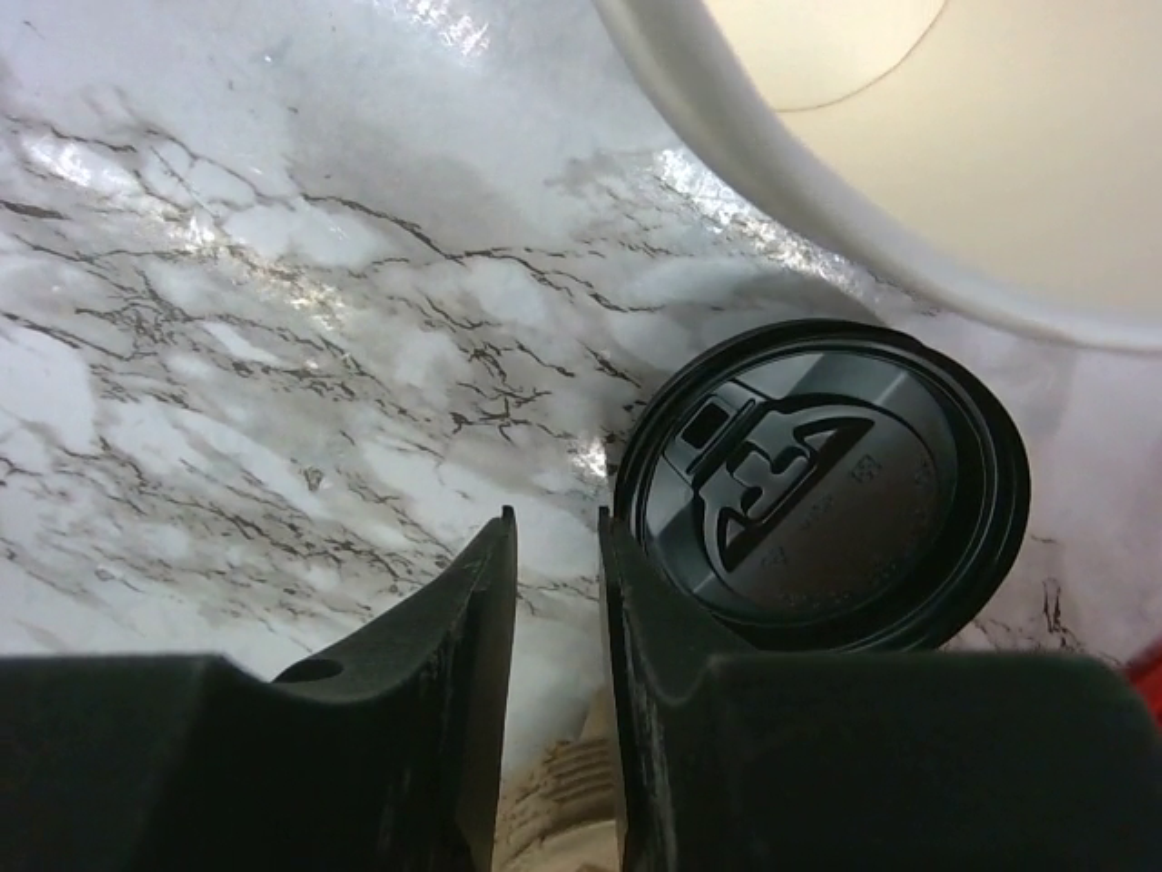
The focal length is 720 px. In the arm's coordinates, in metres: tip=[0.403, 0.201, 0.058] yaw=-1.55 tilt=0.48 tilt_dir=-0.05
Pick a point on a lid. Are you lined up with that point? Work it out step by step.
Lid: pixel (825, 480)
Spot straight below the gripper: (556, 453)
Gap right in the picture ≈ 0.064 m
Gap up in the picture ≈ 0.000 m
Picture right, in the arm's axes = (cos(yaw), sin(yaw)) = (cos(-1.55), sin(-1.55)) = (0.021, -1.000)
Picture up, in the arm's axes = (-sin(yaw), cos(yaw)) = (1.000, 0.021)
Move = gap right * picture right + gap up * picture up = 0.064 * (0.021, -1.000) + 0.000 * (1.000, 0.021) = (0.001, -0.064) m
Goal = tip + move = (0.403, 0.201) + (0.001, -0.064) = (0.404, 0.137) m
Length of the move = sqrt(0.001^2 + (-0.064)^2) = 0.064 m
Lined up (within 0.02 m)? 0.064 >= 0.02, so no
